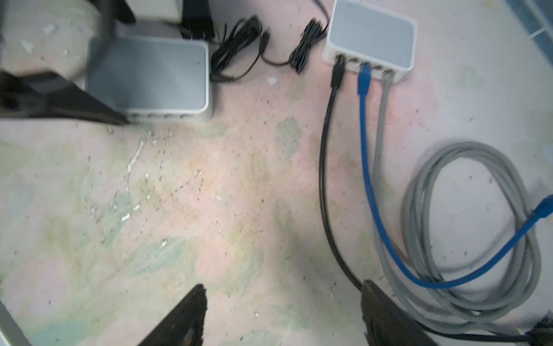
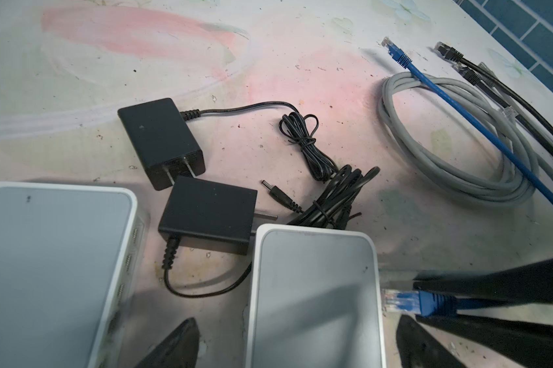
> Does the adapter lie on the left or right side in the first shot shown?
right
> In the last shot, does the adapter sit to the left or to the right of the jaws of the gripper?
left
